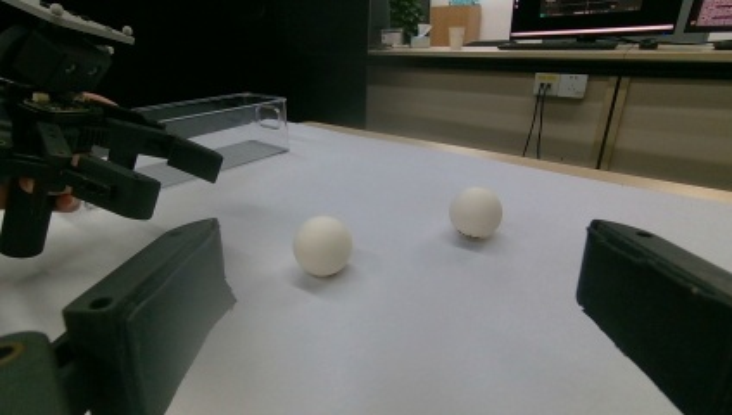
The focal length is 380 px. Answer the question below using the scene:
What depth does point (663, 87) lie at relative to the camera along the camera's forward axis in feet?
3.930

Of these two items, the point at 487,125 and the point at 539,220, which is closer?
the point at 539,220

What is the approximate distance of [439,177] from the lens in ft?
1.378

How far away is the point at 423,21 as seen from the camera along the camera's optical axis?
2147 millimetres

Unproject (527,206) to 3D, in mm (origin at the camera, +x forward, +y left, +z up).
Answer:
(346, -150, 0)

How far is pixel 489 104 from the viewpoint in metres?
1.558

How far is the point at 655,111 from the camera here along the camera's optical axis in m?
1.232

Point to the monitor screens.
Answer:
(605, 9)

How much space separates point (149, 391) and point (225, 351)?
0.147 meters

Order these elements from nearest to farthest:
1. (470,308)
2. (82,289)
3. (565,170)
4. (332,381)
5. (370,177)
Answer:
(332,381), (470,308), (82,289), (370,177), (565,170)

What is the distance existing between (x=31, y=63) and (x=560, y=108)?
1.528 m

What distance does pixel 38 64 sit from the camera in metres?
0.212

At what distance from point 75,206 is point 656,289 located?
319 millimetres

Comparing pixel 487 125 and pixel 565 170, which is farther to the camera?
pixel 487 125

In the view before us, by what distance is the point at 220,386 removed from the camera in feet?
0.579

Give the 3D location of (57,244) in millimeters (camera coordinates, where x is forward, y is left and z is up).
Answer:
(306, 253, -31)

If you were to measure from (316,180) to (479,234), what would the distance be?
0.670 feet

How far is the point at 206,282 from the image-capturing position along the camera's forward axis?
0.269 feet
